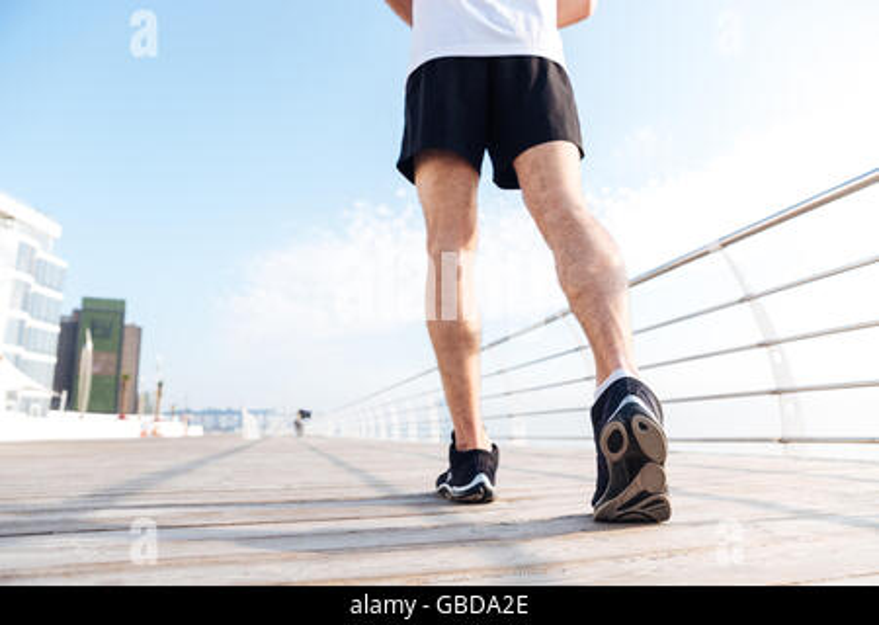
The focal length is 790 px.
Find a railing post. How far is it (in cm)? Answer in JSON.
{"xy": [774, 358], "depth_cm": 363.1}
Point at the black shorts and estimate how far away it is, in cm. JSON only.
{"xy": [487, 110], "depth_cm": 192.9}
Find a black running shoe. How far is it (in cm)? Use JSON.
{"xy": [629, 456], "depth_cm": 151.6}
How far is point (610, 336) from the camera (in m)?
1.65
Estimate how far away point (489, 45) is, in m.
1.91
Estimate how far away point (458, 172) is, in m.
1.93
